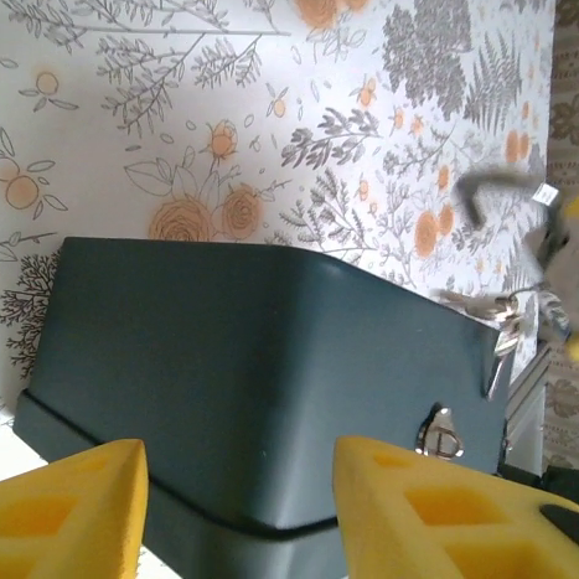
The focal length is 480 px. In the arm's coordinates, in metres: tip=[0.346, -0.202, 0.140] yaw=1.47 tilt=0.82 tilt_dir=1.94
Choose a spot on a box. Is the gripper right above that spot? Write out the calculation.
Box: at (252, 381)
Where the gripper would land: (10, 347)
Offset right in the picture ≈ 0.012 m
Offset up in the picture ≈ 0.010 m (as if seen from straight overhead; perspective puts the point's pixel below the landing spot)
Picture right, in the arm's axes = (cos(yaw), sin(yaw)) = (cos(1.47), sin(1.47)) = (0.101, 0.995)
Picture up, in the arm's axes = (-sin(yaw), cos(yaw)) = (-0.995, 0.101)
Move = offset right × picture right + offset up × picture up = 0.012 × (0.101, 0.995) + 0.010 × (-0.995, 0.101) = (-0.009, 0.013) m
New position = tip + move = (0.346, -0.202) + (-0.009, 0.013) = (0.337, -0.189) m
Distance to move = √((-0.009)² + 0.013²) = 0.016 m
Lined up (within 0.02 m)? 0.016 < 0.02, so yes
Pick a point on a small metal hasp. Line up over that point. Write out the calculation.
Small metal hasp: at (440, 433)
Where the gripper would land: (10, 347)
Offset right in the picture ≈ 0.085 m
Offset up in the picture ≈ -0.022 m
Picture right, in the arm's axes = (cos(yaw), sin(yaw)) = (cos(1.47), sin(1.47)) = (0.101, 0.995)
Picture up, in the arm's axes = (-sin(yaw), cos(yaw)) = (-0.995, 0.101)
Move = offset right × picture right + offset up × picture up = 0.085 × (0.101, 0.995) + (-0.022) × (-0.995, 0.101) = (0.030, 0.082) m
New position = tip + move = (0.346, -0.202) + (0.030, 0.082) = (0.376, -0.120) m
Distance to move = √(0.030² + 0.082²) = 0.087 m
Lined up before moving (within 0.02 m)? 0.087 ≥ 0.02, so no
